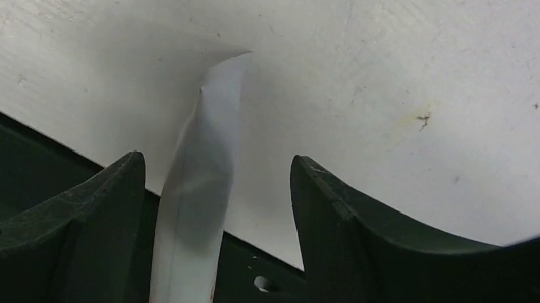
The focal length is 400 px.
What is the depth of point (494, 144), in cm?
20.8
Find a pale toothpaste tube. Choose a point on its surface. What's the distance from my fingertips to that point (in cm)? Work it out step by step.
Where the fingertips would meet: at (216, 163), depth ≈ 14.9 cm
Pale toothpaste tube: at (198, 187), depth ≈ 18.5 cm
Ahead = object depth − fingertip depth = 18.5 − 14.9 = 3.6 cm
Right of the fingertips ≈ -0.9 cm
Down from the fingertips ≈ 1.6 cm
Total distance = √(ahead² + right² + down²) = √(3.6² + (-0.9)² + 1.6²) = 4.0 cm
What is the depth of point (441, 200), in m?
0.219
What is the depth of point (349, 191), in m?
0.103
